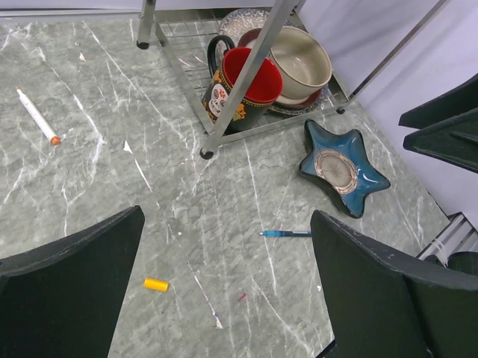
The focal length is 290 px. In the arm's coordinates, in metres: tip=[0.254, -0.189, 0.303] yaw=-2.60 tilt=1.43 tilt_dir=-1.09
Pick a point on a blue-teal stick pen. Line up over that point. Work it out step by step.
Blue-teal stick pen: pixel (291, 234)
Spot straight below the gripper: (152, 299)
Offset right in the picture ≈ 0.215 m
Offset up in the picture ≈ 0.119 m
Picture right, in the arm's axes = (cos(yaw), sin(yaw)) = (cos(-2.60), sin(-2.60)) = (-0.857, -0.516)
Picture up, in the arm's axes = (-sin(yaw), cos(yaw)) = (0.516, -0.857)
Move = offset right × picture right + offset up × picture up = 0.215 × (-0.857, -0.516) + 0.119 × (0.516, -0.857) = (-0.123, -0.213) m
New position = tip + move = (0.254, -0.189) + (-0.123, -0.213) = (0.131, -0.402) m
Distance to move = √((-0.123)² + (-0.213)²) = 0.246 m
Already lined up (within 0.02 m)? 0.246 ≥ 0.02, so no
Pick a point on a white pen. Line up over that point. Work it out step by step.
White pen: pixel (37, 115)
Spot straight below the gripper: (152, 299)
Offset right in the picture ≈ -0.204 m
Offset up in the picture ≈ 0.236 m
Picture right, in the arm's axes = (cos(yaw), sin(yaw)) = (cos(-2.60), sin(-2.60)) = (-0.857, -0.516)
Picture up, in the arm's axes = (-sin(yaw), cos(yaw)) = (0.516, -0.857)
Move = offset right × picture right + offset up × picture up = -0.204 × (-0.857, -0.516) + 0.236 × (0.516, -0.857) = (0.297, -0.097) m
New position = tip + move = (0.254, -0.189) + (0.297, -0.097) = (0.551, -0.286) m
Distance to move = √(0.297² + (-0.097)²) = 0.312 m
Already lined up (within 0.02 m)? 0.312 ≥ 0.02, so no
